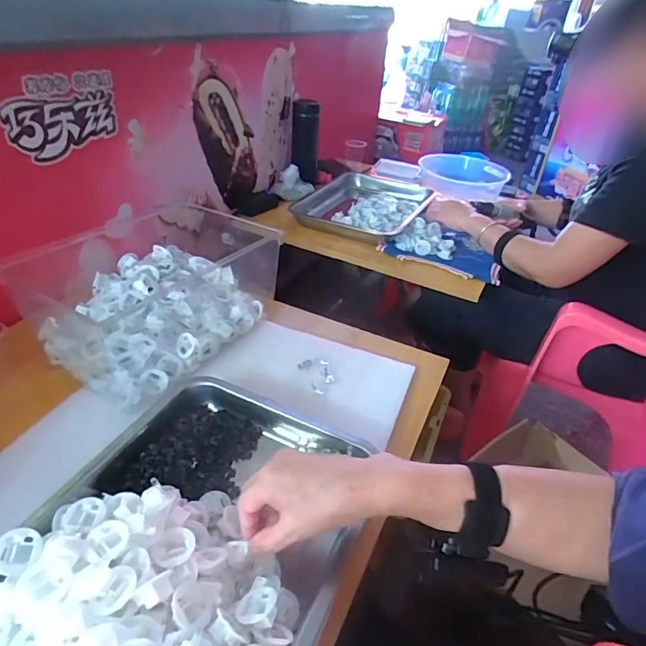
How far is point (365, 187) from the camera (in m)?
1.165
